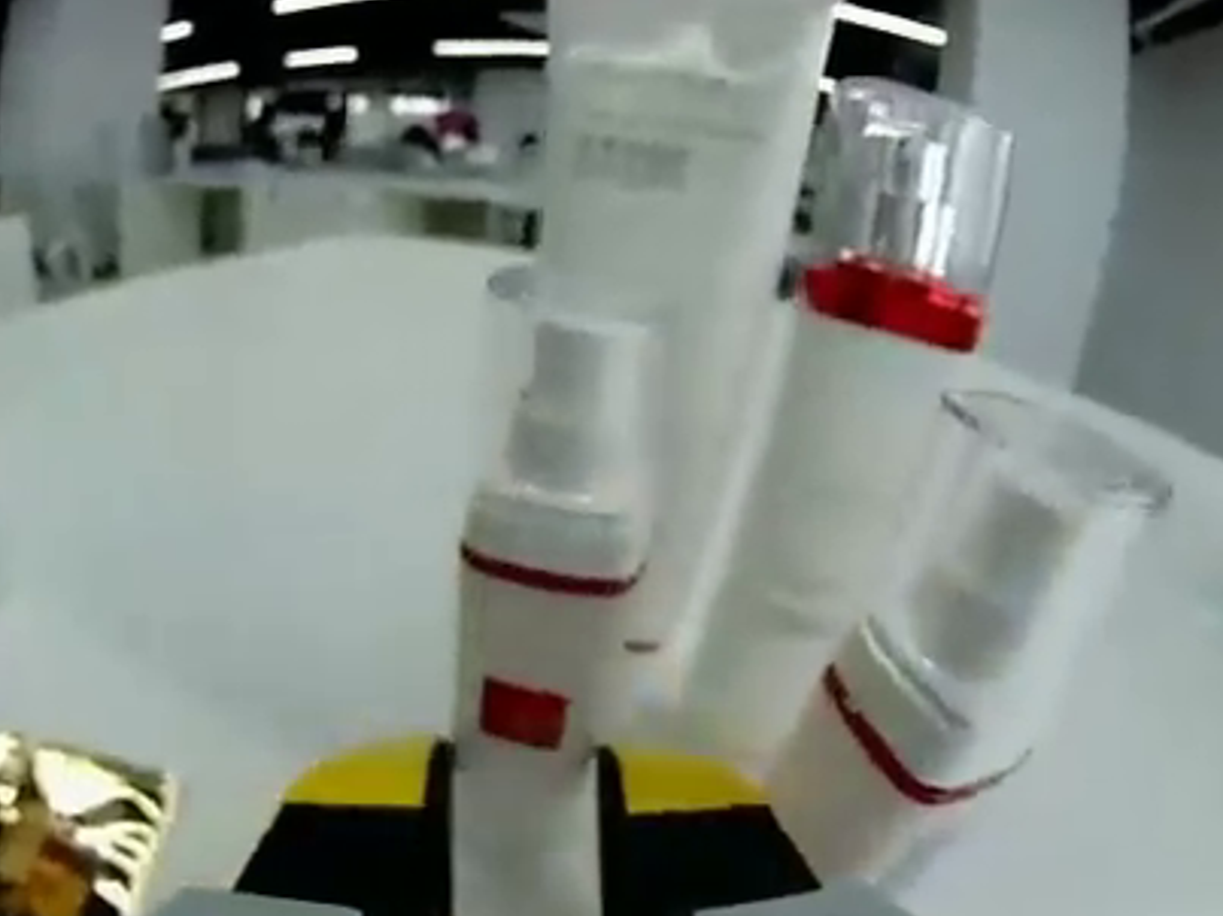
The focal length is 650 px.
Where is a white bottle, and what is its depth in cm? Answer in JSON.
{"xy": [556, 523], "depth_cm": 9.1}
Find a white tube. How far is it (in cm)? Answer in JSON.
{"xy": [684, 62], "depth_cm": 10.4}
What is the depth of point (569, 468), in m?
0.09
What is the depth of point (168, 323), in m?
0.48
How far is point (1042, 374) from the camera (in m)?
1.90
